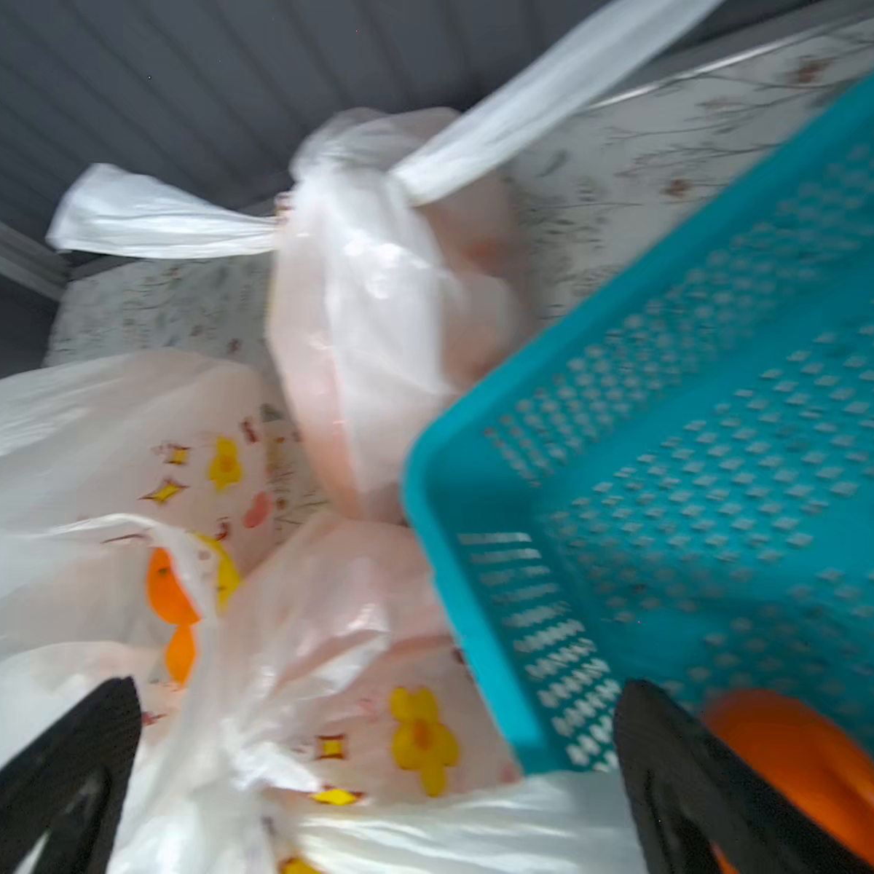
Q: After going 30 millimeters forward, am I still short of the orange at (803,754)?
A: yes
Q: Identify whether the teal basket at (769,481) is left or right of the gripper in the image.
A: right
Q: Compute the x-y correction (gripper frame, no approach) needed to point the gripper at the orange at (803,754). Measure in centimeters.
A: 15.5 centimeters right, 9.3 centimeters down
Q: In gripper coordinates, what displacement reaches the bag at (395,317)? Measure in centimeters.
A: 0.5 centimeters right, 2.5 centimeters up, 18.3 centimeters forward
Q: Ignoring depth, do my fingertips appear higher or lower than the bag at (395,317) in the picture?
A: lower
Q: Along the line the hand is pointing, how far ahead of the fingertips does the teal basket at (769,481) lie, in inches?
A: ~6.2 inches
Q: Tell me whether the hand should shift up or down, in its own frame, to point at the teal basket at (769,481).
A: down
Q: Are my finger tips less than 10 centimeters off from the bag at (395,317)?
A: no
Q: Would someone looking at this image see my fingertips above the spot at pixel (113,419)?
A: no
